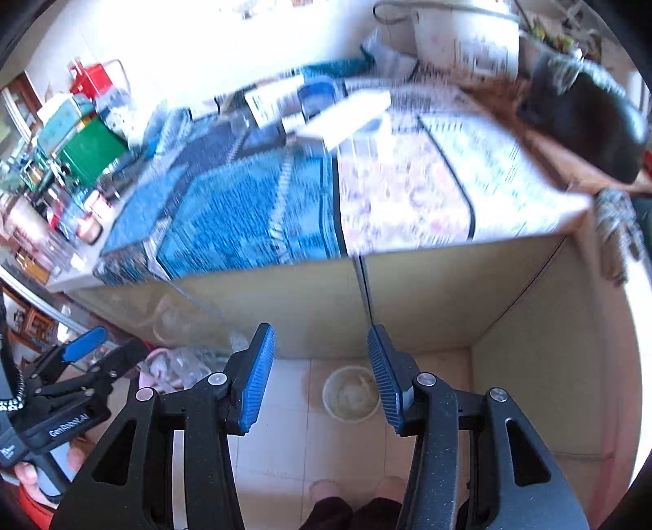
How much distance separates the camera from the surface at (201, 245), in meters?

0.270 meters

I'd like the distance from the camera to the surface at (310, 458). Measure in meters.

0.730 meters

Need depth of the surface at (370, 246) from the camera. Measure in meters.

0.244 meters

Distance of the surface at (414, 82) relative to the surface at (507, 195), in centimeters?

36.0 centimeters

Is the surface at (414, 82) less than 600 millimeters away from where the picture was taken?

yes

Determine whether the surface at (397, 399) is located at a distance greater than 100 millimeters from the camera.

no

